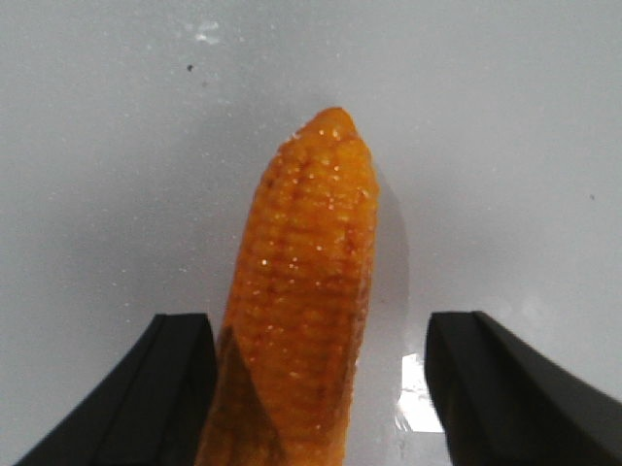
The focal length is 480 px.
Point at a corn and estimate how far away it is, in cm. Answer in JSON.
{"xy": [290, 337], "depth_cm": 12.3}
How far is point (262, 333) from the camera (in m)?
0.123
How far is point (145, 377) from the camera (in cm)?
8.8
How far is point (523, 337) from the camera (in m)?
0.161
